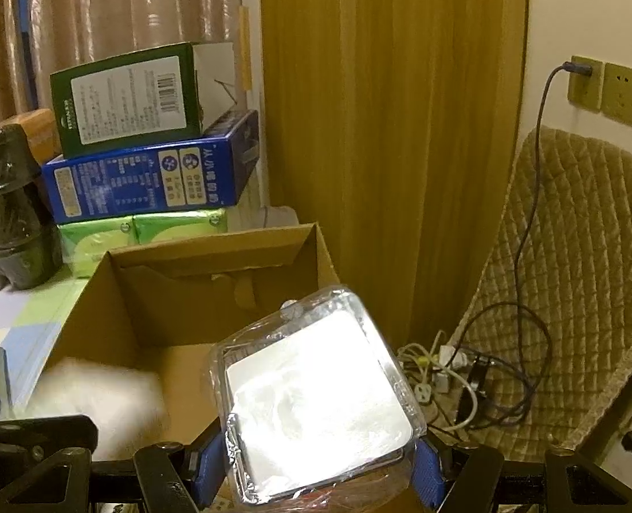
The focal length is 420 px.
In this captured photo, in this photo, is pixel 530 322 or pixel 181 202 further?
pixel 530 322

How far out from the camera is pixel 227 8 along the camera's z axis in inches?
48.73

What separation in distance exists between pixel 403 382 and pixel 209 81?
50.1 centimetres

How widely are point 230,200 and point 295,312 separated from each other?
0.41 meters

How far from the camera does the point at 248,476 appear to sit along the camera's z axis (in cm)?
10.7

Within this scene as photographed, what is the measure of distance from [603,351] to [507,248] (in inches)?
11.37

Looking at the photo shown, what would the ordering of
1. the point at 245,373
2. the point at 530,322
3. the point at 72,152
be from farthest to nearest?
the point at 530,322 > the point at 72,152 > the point at 245,373

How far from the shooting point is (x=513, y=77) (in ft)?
2.37

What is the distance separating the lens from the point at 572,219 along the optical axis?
0.58 m

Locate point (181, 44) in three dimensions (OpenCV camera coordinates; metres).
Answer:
(-0.151, -0.251, 0.439)

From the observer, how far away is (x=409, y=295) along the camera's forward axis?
917mm

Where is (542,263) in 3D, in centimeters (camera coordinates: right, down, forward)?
(37.6, 0.0, 64.7)

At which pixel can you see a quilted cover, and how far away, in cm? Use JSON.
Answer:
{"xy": [588, 271], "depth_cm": 54.3}

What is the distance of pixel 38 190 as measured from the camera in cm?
53.4

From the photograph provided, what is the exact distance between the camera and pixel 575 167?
0.57m

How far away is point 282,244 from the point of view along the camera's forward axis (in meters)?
0.40

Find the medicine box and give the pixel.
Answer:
(101,402)

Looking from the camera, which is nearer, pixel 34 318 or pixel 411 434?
pixel 411 434

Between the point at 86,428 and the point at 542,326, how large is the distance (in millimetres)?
681
